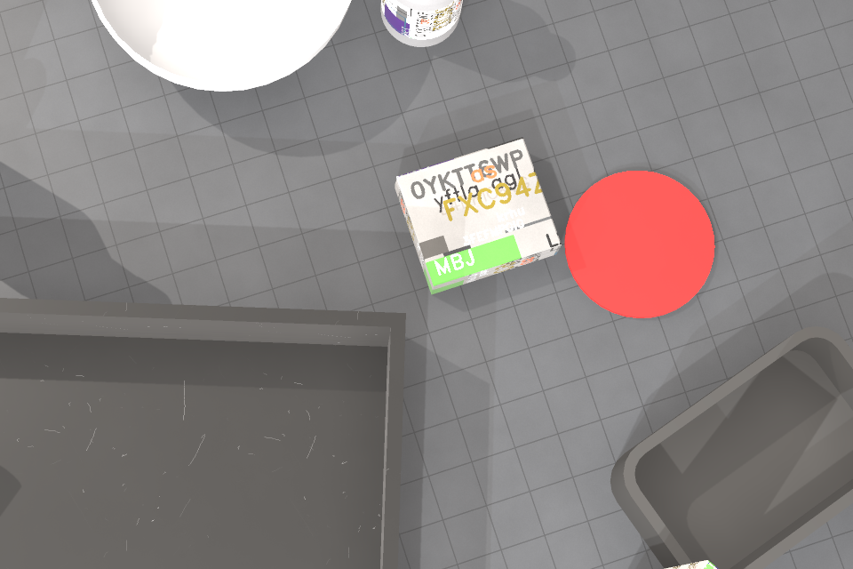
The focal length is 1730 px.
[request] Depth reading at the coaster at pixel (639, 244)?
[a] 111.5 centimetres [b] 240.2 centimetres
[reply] [a] 111.5 centimetres
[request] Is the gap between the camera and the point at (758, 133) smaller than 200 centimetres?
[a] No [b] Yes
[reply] [b] Yes
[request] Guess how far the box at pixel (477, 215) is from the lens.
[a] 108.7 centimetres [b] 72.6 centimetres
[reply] [a] 108.7 centimetres
